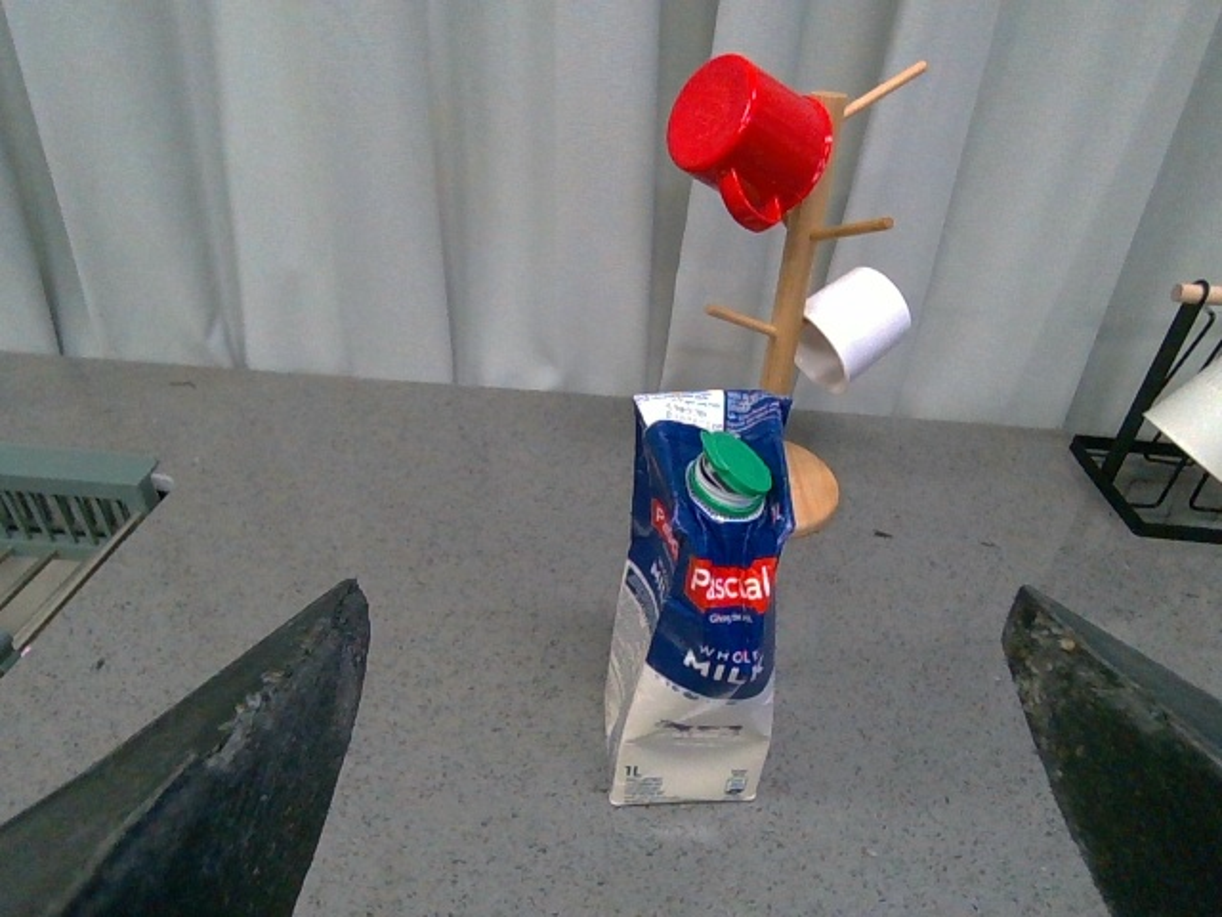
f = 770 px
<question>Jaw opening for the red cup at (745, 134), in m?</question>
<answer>approx. 0.093 metres</answer>
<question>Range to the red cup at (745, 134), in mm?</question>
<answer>approx. 402 millimetres</answer>
